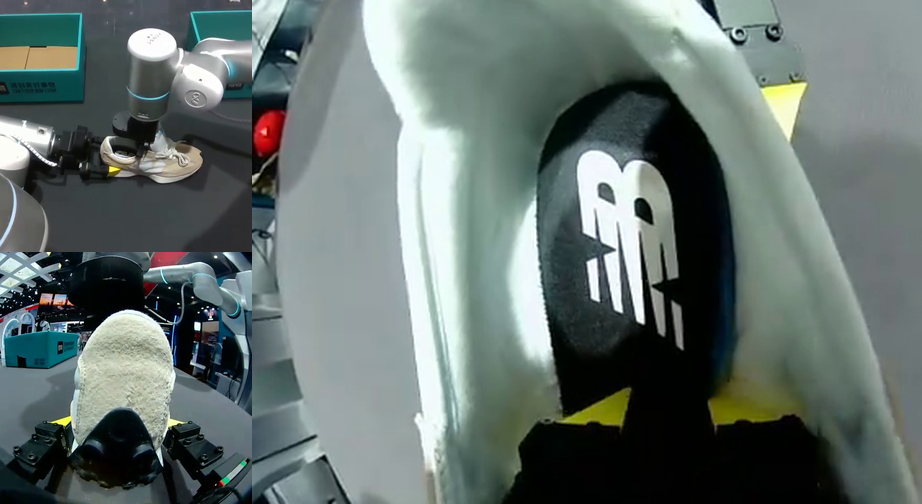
Prompt: How far from the camera would you say the spot at 844,92 is? In inches, please.
Response: Approx. 4.3 inches

Prompt: How far from the camera would you say the spot at 372,263 is? In inches, please.
Response: Approx. 7.4 inches

Prompt: How far from the camera would you say the spot at 872,101 is? In inches, please.
Response: Approx. 4.1 inches

Prompt: How far from the camera would you say the spot at 575,138 is? In inches, please.
Response: Approx. 4.9 inches

Prompt: How far from the camera would you say the spot at 378,281 is? In inches, please.
Response: Approx. 7.3 inches

Prompt: How far from the camera would you say the spot at 900,212 is? In inches, please.
Response: Approx. 4.0 inches

Prompt: Give the depth of the spot at 880,48 relative to the camera. In inches, please.
Response: Approx. 4.0 inches

